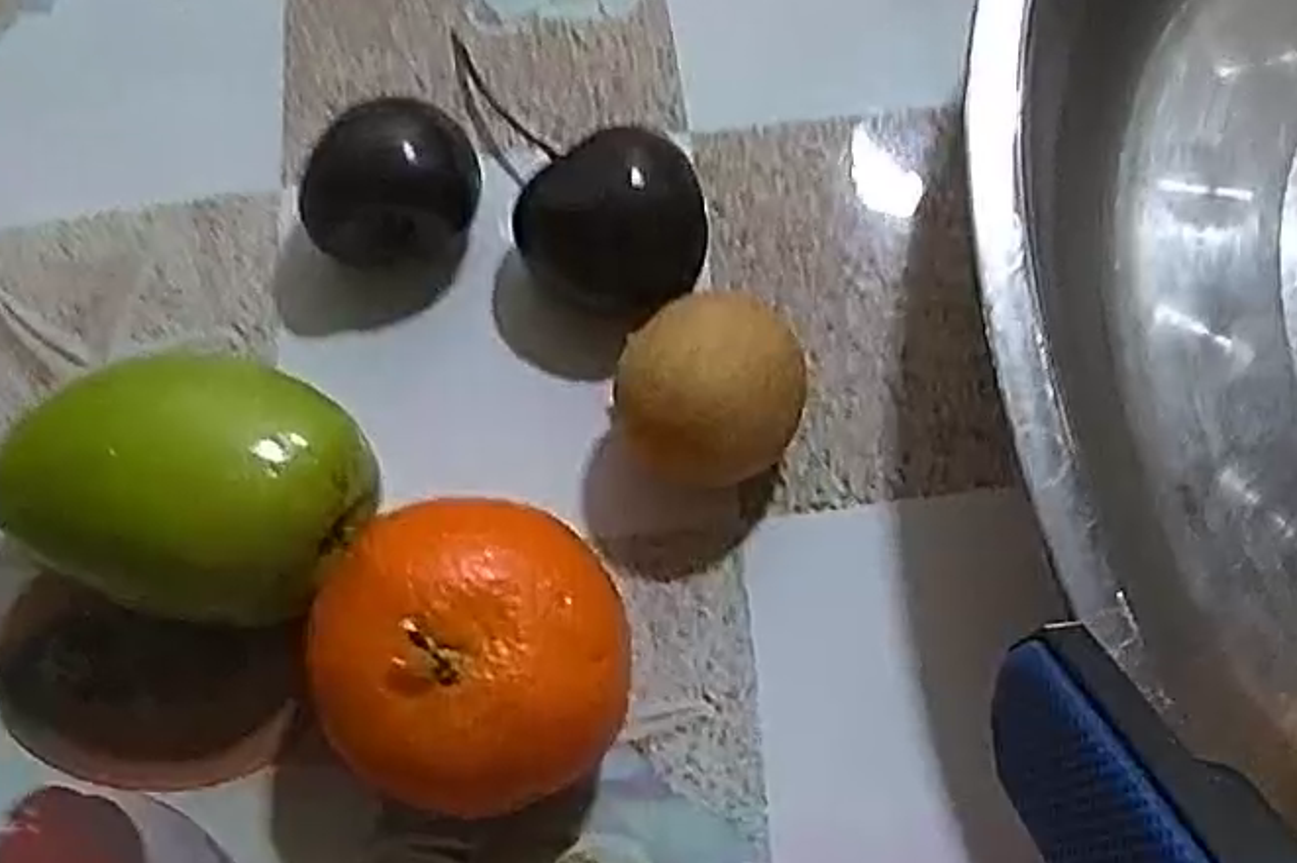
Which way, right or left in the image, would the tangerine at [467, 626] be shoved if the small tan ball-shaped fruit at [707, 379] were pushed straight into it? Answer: Left.
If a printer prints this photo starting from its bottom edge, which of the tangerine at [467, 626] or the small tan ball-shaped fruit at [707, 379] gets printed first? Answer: The tangerine.
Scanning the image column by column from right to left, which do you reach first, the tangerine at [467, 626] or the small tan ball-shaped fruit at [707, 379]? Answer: The small tan ball-shaped fruit.
